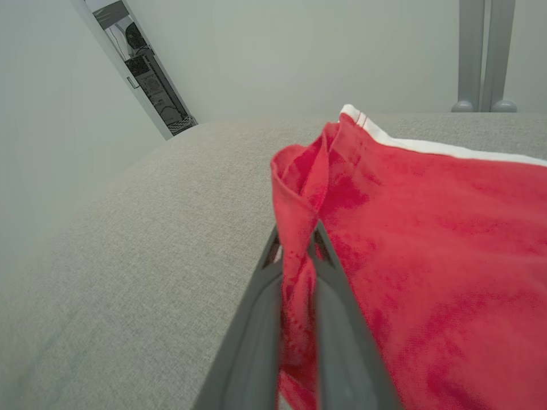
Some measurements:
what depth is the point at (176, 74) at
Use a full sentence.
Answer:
The point at (176, 74) appears at a camera distance of 1.014 m.
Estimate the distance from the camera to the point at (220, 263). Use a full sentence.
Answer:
From the look of it, the point at (220, 263) is 0.250 m from the camera.
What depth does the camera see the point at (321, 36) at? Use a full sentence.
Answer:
Relative to the camera, the point at (321, 36) sits at a depth of 0.607 m.
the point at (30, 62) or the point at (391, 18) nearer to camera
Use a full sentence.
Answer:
In the comparison between the point at (30, 62) and the point at (391, 18), the closer to the camera is the point at (391, 18).
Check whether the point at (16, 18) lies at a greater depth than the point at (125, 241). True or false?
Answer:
True
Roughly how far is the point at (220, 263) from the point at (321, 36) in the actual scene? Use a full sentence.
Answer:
The point at (220, 263) and the point at (321, 36) sit about 0.572 m from each other.
